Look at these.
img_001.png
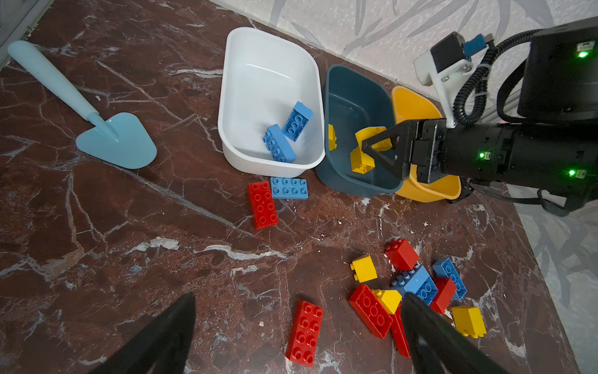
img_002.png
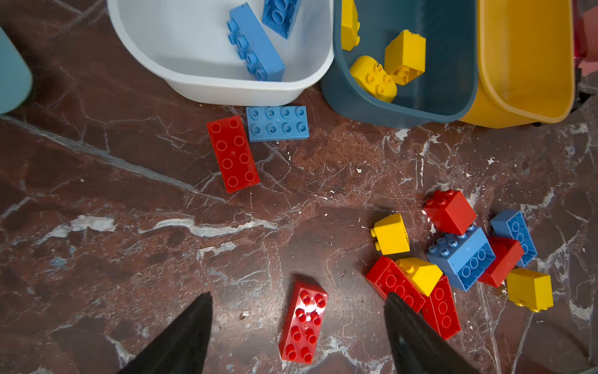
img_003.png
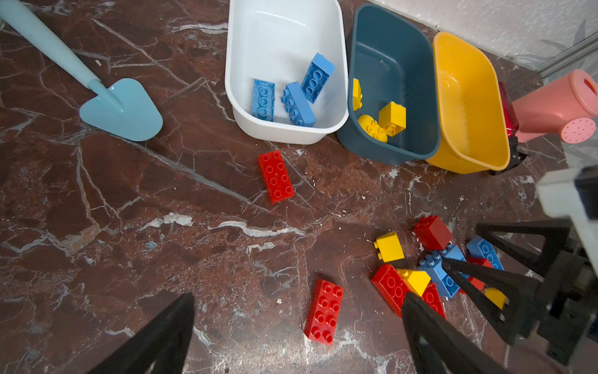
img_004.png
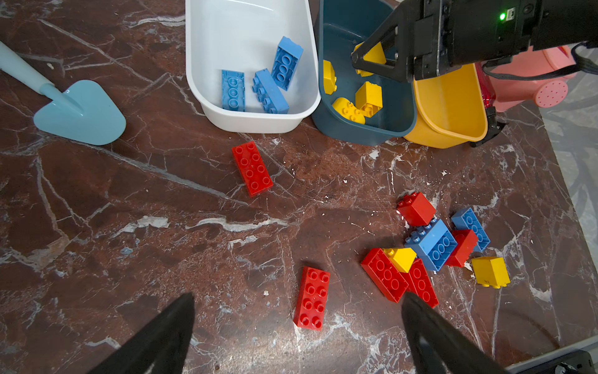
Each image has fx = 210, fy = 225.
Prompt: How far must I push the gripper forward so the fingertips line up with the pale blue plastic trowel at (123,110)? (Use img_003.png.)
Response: 21.2 cm

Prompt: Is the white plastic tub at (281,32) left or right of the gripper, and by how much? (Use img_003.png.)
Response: 2.3 cm to the left

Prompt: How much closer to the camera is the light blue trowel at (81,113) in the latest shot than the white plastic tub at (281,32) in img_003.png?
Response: 11.4 cm

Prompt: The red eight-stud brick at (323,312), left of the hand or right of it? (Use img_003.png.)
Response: Right

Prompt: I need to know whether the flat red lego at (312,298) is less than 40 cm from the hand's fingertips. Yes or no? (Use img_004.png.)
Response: Yes

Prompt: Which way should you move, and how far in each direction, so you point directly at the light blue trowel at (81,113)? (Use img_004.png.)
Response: 25.0 cm to the left; 4.9 cm up

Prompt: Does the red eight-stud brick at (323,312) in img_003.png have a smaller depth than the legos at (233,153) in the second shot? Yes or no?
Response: No

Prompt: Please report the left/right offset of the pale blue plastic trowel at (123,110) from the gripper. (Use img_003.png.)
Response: 21.2 cm to the left

